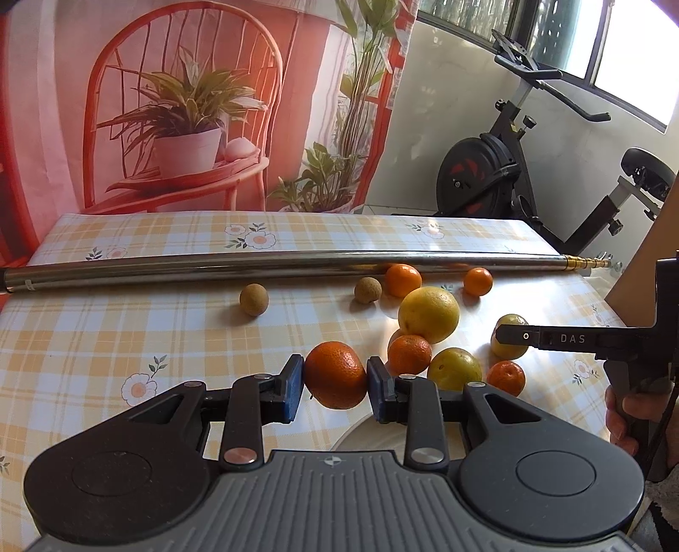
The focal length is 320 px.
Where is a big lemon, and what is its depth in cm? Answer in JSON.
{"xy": [430, 311], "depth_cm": 27.2}
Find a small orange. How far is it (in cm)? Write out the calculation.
Location: (402, 278)
Endpoints: (386, 289), (416, 269)
Span in pixels = √((416 − 386)² + (289 − 269)²) = 36 px
Physical span ≈ 3.9 cm
Depth = focal length × physical span ÷ span in pixels = 320 × 3.9 ÷ 36 = 34.7 cm
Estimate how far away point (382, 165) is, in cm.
144.1
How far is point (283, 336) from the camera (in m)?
0.28
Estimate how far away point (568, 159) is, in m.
1.02
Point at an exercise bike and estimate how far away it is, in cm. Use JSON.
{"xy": [484, 181], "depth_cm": 115.0}
